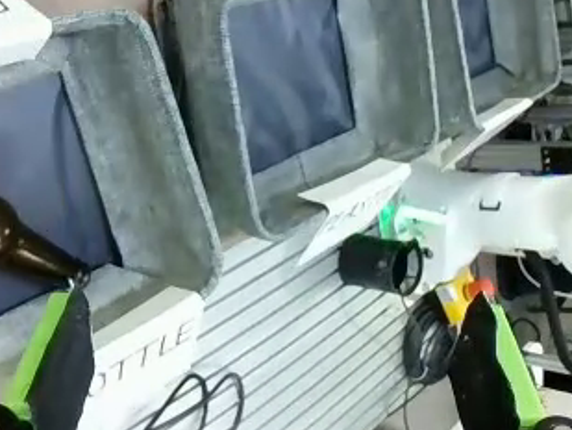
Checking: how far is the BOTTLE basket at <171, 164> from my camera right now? About 48.9 centimetres.
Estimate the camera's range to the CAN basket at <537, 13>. About 92.7 centimetres.
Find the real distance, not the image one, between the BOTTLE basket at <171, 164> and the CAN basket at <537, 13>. About 68.8 centimetres.
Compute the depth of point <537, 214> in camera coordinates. About 93.7 centimetres.
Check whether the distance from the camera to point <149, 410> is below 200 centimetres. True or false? True.
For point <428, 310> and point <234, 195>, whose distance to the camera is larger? Point <428, 310>.
